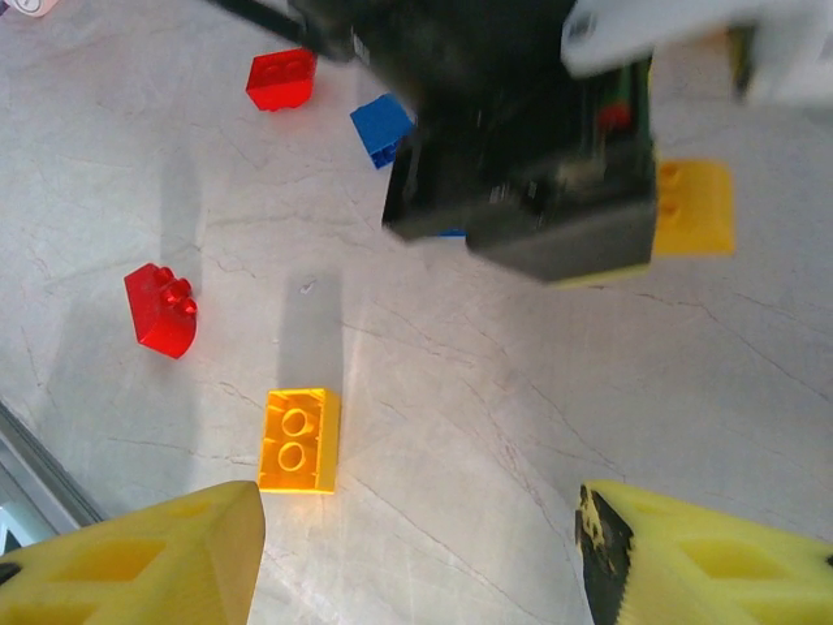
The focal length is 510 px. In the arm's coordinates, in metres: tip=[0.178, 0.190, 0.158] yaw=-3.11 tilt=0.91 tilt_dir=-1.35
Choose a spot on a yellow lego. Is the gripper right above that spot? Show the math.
Yellow lego: at (300, 452)
Spot straight below the gripper: (498, 529)
Error right in the picture ~ -0.088 m
Error up in the picture ~ 0.035 m
Picture right, in the arm's axes = (cos(yaw), sin(yaw)) = (cos(-3.11), sin(-3.11)) = (-1.000, -0.032)
Picture up, in the arm's axes = (-sin(yaw), cos(yaw)) = (0.032, -1.000)
Move = error right * picture right + error up * picture up = -0.088 * (-1.000, -0.032) + 0.035 * (0.032, -1.000) = (0.089, -0.032) m
Target = tip + move = (0.178, 0.190) + (0.089, -0.032) = (0.267, 0.158) m
Length of the move = sqrt(0.089**2 + (-0.032)**2) = 0.095 m
Lined up (within 0.02 m)? 0.095 >= 0.02, so no
